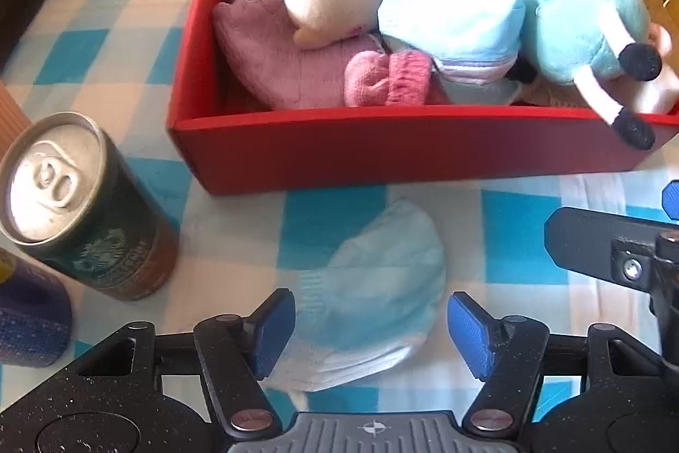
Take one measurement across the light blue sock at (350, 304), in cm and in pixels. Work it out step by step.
Real span ≈ 5.8 cm
Edges: (321, 266), (397, 364)
Span in the image = sqrt((397 - 321)^2 + (364 - 266)^2) = 124 px
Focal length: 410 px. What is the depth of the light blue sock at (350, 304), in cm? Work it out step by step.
Distance from the camera = focal length * real span / span in the image = 410 * 5.8 / 124 = 19.2 cm
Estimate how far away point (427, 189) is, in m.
0.23
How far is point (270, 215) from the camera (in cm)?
21.2
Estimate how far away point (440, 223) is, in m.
0.22
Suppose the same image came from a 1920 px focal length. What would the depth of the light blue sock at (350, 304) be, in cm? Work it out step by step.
Distance from the camera = focal length * real span / span in the image = 1920 * 5.8 / 124 = 89.8 cm
